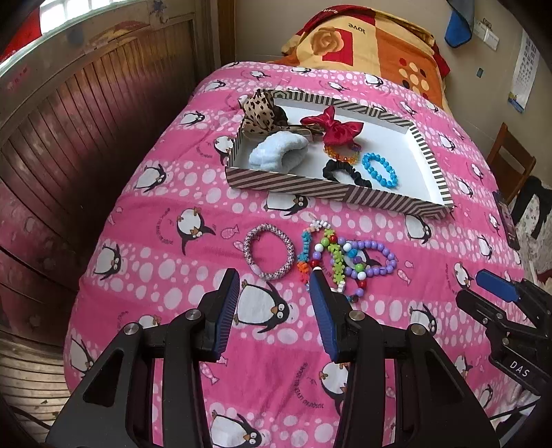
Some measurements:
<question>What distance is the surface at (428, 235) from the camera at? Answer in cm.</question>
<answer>24.6cm</answer>
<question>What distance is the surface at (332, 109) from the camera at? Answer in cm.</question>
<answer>31.9cm</answer>
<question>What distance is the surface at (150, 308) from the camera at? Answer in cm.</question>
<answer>18.1cm</answer>
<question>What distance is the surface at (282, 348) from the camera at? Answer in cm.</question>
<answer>17.5cm</answer>
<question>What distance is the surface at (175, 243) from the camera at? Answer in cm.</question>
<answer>22.1cm</answer>
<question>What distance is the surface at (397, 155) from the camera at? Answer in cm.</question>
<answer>32.5cm</answer>
